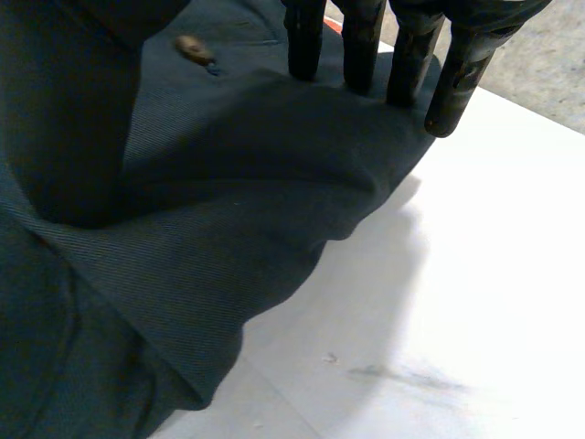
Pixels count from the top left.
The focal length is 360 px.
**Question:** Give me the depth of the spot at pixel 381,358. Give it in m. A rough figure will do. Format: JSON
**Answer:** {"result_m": 0.26}

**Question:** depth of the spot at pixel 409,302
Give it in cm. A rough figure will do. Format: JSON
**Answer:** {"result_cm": 29}

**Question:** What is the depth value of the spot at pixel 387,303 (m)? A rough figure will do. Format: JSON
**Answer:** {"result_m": 0.28}

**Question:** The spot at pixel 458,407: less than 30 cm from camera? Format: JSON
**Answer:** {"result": true}

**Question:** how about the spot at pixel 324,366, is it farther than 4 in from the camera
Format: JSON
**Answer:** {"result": true}

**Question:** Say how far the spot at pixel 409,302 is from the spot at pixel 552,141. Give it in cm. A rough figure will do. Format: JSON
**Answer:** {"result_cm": 31}

